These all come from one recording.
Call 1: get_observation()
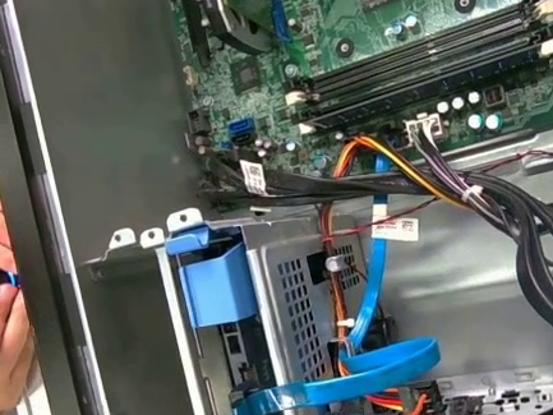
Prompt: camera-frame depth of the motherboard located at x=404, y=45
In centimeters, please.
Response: 30.1 centimeters

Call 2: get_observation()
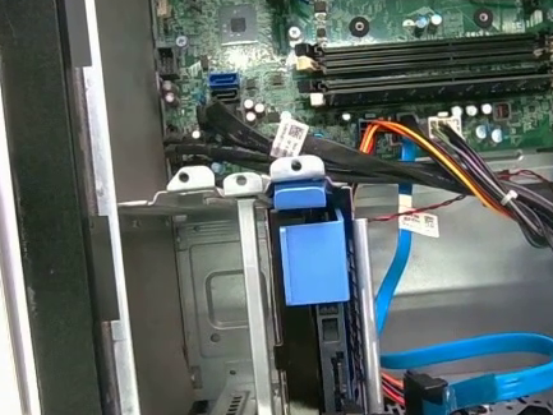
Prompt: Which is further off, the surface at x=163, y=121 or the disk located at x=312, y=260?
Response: the surface at x=163, y=121

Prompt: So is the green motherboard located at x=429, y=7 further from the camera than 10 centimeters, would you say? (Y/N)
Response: Y

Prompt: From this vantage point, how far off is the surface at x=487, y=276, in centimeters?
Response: 31.4 centimeters

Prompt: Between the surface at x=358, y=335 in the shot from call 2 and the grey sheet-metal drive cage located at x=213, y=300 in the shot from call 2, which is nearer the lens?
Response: the surface at x=358, y=335 in the shot from call 2

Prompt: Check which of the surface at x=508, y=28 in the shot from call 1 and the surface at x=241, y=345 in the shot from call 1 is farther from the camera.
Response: the surface at x=508, y=28 in the shot from call 1

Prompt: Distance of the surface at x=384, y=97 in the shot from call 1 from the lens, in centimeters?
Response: 28.7 centimeters

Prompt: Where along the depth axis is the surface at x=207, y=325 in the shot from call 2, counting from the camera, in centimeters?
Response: 31.9 centimeters

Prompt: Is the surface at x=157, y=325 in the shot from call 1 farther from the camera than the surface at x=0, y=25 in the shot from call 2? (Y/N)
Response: Y

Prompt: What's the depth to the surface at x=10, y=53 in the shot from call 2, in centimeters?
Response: 15.4 centimeters

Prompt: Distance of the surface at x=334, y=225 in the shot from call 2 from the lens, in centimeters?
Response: 16.4 centimeters

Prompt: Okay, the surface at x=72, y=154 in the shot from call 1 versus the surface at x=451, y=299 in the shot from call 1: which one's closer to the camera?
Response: the surface at x=72, y=154 in the shot from call 1

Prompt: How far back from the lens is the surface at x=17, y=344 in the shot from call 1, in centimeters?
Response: 45.4 centimeters

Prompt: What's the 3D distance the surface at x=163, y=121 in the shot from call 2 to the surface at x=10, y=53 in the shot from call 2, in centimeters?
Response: 15.4 centimeters

